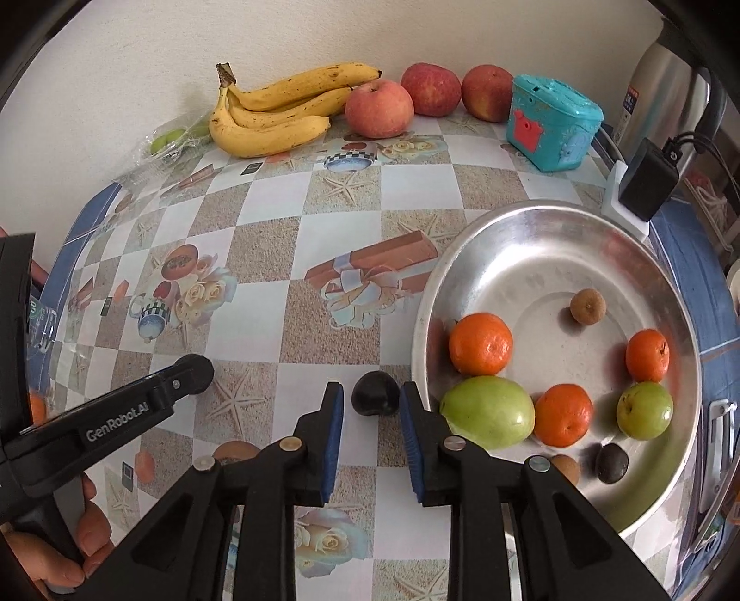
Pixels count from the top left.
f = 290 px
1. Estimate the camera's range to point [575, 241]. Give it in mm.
Around 170 millimetres.
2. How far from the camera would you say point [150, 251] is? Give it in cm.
Around 24.7 centimetres.
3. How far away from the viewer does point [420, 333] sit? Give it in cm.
14.0 centimetres from the camera.
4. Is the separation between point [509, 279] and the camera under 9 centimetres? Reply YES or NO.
NO.
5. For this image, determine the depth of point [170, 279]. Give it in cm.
22.3 centimetres or so.
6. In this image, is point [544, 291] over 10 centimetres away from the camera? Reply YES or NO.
YES.
